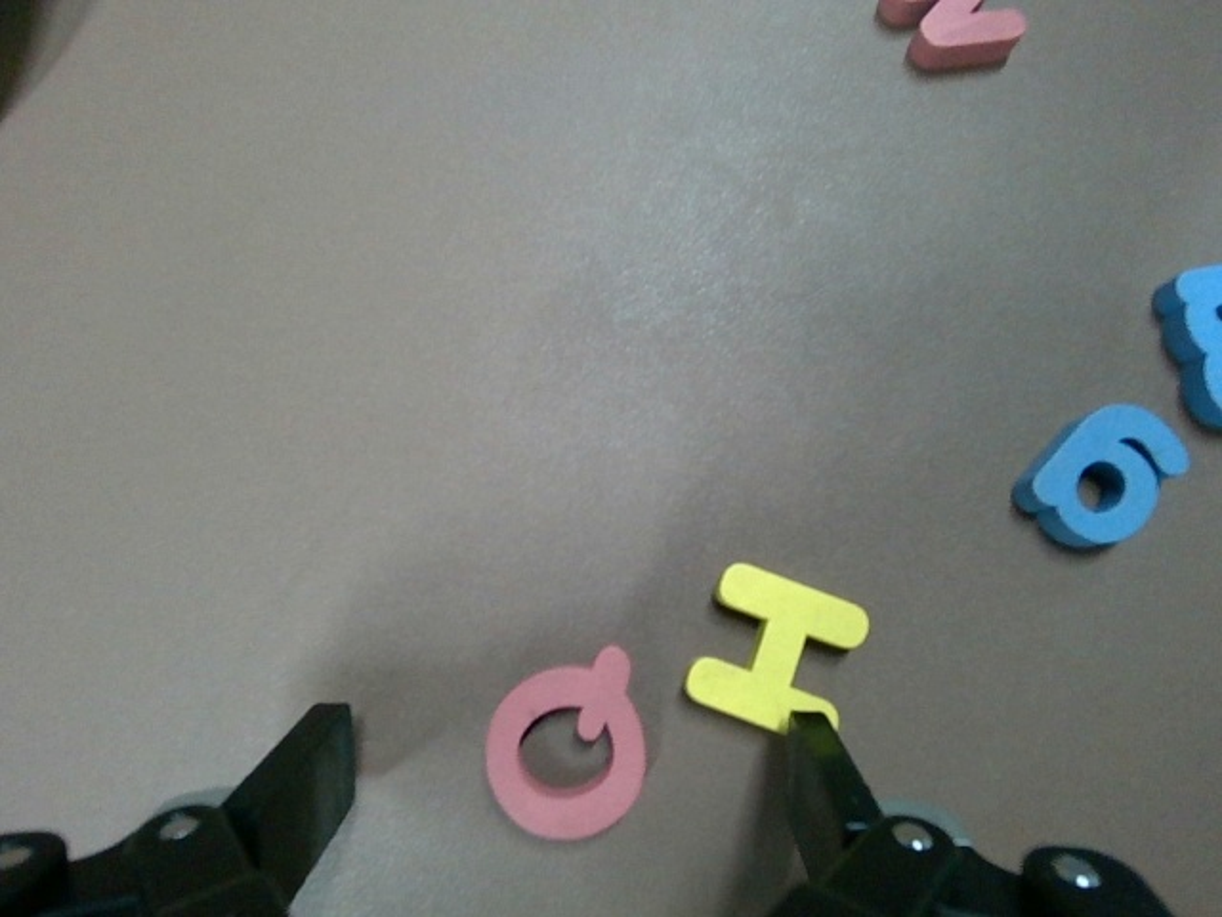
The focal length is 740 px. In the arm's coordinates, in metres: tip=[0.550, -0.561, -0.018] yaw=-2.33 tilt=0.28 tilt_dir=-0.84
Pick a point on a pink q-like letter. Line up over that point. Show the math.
Pink q-like letter: at (564, 746)
Spot straight below the gripper: (570, 746)
Offset right in the picture ≈ -0.001 m
Offset up in the picture ≈ 0.002 m
Picture right, in the arm's axes = (cos(yaw), sin(yaw)) = (cos(-2.33), sin(-2.33)) = (-0.688, -0.725)
Picture up, in the arm's axes = (-sin(yaw), cos(yaw)) = (0.725, -0.688)
Move = offset right × picture right + offset up × picture up = -0.001 × (-0.688, -0.725) + 0.002 × (0.725, -0.688) = (0.002, -0.001) m
Target = tip + move = (0.550, -0.561) + (0.002, -0.001) = (0.552, -0.562) m
Distance to move = √(0.002² + (-0.001)²) = 0.002 m
Lined up before moving (within 0.02 m)? 0.002 < 0.02, so yes
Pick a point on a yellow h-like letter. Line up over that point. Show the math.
Yellow h-like letter: at (778, 648)
Spot straight below the gripper: (570, 746)
Offset right in the picture ≈ 0.043 m
Offset up in the picture ≈ 0.022 m
Picture right, in the arm's axes = (cos(yaw), sin(yaw)) = (cos(-2.33), sin(-2.33)) = (-0.688, -0.725)
Picture up, in the arm's axes = (-sin(yaw), cos(yaw)) = (0.725, -0.688)
Move = offset right × picture right + offset up × picture up = 0.043 × (-0.688, -0.725) + 0.022 × (0.725, -0.688) = (-0.014, -0.046) m
Target = tip + move = (0.550, -0.561) + (-0.014, -0.046) = (0.536, -0.607) m
Distance to move = √((-0.014)² + (-0.046)²) = 0.048 m
Lined up before moving (within 0.02 m)? 0.048 ≥ 0.02, so no
